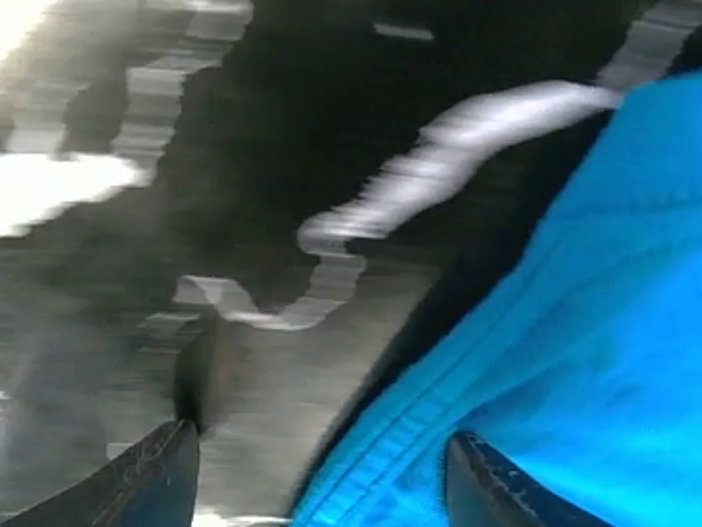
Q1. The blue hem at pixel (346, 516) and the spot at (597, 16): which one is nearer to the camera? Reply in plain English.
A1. In this photo, of the blue hem at pixel (346, 516) and the spot at (597, 16), the one closer to the camera is the spot at (597, 16).

